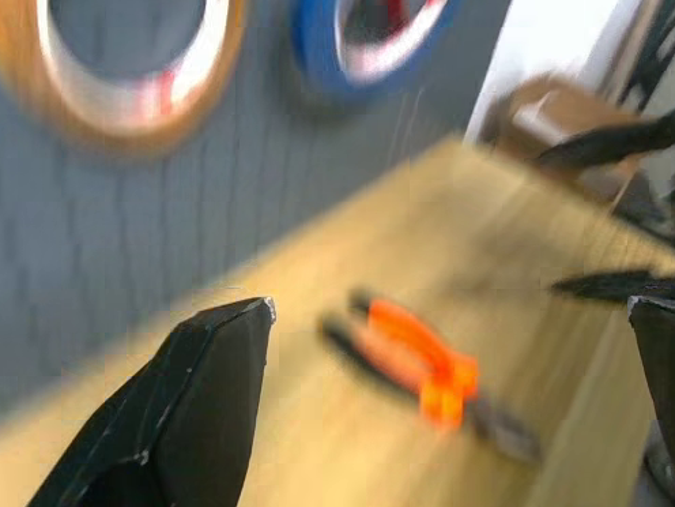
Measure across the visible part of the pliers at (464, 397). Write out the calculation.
Physical span ≈ 14.4 cm
Edge pixels: (349, 314), (541, 453)
Apparent span = √((541 - 349)² + (453 - 314)²) = 237 px
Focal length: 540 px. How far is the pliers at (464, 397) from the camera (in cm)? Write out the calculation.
Depth = focal length × physical span / apparent span = 540 × 14.4 / 237 = 32.8 cm
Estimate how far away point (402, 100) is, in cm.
43.0
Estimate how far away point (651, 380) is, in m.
0.099
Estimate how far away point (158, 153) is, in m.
0.251
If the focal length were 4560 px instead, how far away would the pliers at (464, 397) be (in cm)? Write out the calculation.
Depth = focal length × physical span / apparent span = 4560 × 14.4 / 237 = 277.1 cm
